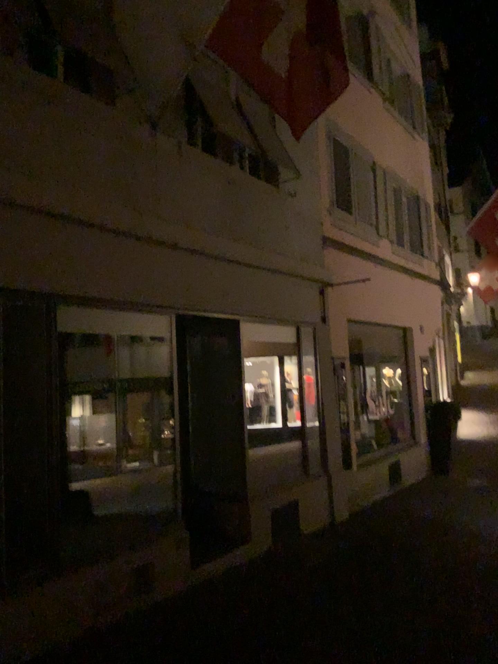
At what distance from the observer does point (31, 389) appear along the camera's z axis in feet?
11.9

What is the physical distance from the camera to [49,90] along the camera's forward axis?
12.9ft

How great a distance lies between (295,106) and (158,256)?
1682mm

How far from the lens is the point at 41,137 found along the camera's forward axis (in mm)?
3820

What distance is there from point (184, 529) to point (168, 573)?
36 centimetres

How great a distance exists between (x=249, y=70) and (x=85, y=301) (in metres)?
2.18

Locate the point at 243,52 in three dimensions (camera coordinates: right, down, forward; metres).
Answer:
(-0.03, -2.12, 4.29)

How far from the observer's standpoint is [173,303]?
4840mm

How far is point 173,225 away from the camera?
4.89 metres

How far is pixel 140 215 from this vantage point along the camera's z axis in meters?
4.59

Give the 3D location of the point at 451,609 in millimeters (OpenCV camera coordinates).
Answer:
(1565, 2190, 4246)

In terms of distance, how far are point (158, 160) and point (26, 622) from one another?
3655 millimetres

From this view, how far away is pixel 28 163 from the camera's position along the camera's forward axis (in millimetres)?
3699

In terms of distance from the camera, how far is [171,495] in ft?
15.3

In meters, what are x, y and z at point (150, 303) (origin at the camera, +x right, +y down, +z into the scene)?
(-0.82, -0.18, 4.62)

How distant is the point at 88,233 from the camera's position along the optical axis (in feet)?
13.5
